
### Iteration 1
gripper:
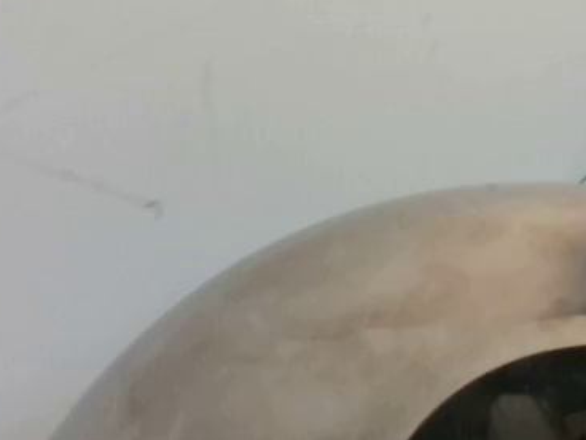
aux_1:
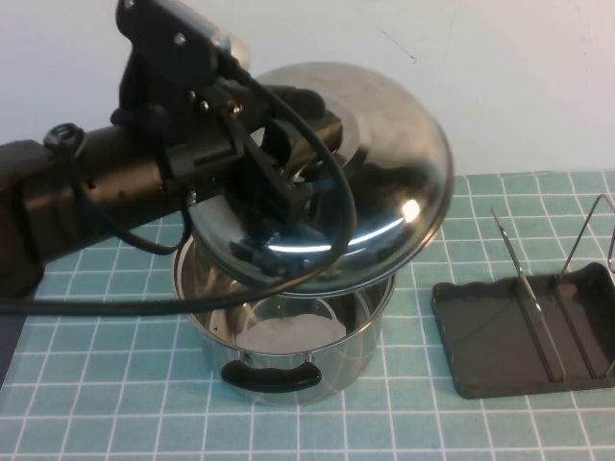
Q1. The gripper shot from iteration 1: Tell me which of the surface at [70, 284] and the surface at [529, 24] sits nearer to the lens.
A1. The surface at [70, 284].

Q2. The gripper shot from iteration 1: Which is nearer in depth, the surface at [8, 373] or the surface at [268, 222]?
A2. The surface at [8, 373].


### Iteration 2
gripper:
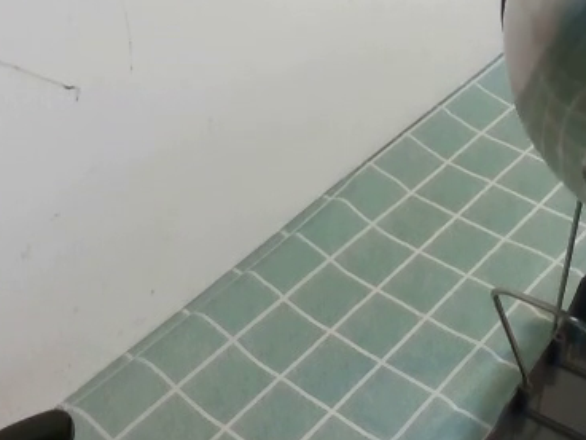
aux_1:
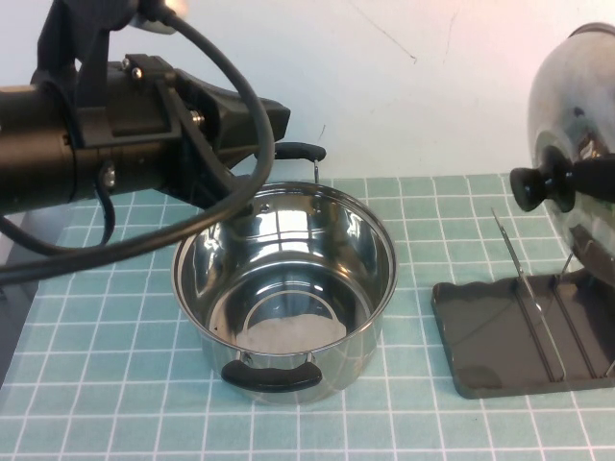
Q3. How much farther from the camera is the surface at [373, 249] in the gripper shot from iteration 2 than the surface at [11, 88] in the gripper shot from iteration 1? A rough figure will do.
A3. 28 centimetres.


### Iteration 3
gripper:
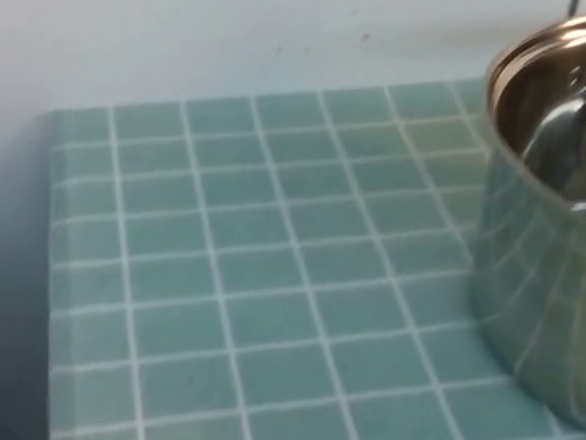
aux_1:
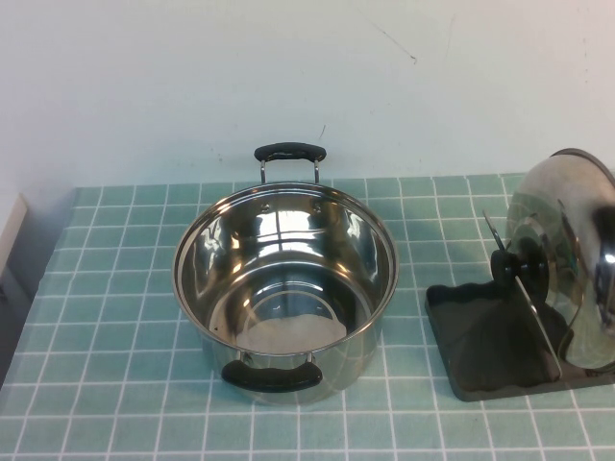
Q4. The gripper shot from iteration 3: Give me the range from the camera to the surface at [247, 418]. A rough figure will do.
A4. 45 centimetres.

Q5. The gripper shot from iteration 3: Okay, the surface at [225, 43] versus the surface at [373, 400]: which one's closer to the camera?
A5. The surface at [373, 400].

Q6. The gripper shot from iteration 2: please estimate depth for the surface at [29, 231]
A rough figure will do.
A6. 46 centimetres.

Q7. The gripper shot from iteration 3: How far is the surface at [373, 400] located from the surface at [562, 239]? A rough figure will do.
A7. 12 centimetres.

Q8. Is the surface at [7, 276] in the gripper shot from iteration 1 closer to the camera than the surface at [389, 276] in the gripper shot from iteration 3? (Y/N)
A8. Y.

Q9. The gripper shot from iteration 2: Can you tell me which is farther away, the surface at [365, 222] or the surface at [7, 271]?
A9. The surface at [365, 222].

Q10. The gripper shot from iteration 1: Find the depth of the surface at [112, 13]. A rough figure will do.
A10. 37 centimetres.

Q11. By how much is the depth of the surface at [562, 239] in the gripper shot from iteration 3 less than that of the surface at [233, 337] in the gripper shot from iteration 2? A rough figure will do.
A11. 18 centimetres.

